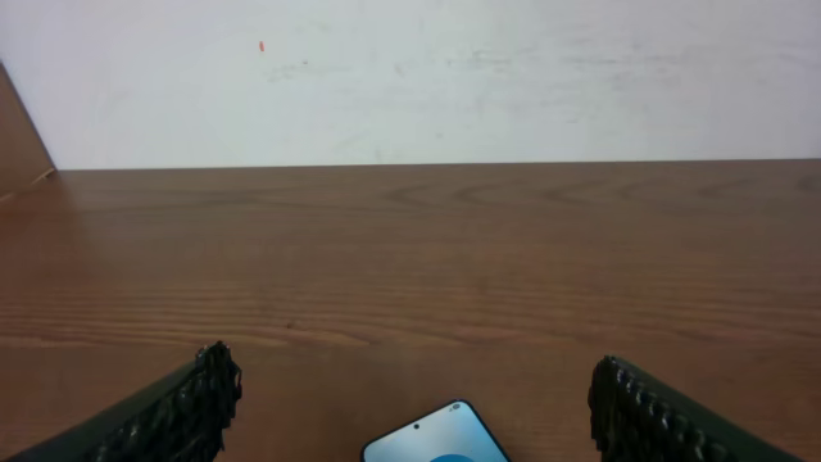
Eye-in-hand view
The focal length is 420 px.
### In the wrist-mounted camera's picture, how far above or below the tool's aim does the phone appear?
Down by 5.8 inches

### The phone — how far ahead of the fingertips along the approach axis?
Approx. 3.8 inches

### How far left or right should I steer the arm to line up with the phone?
Right by 0.9 inches

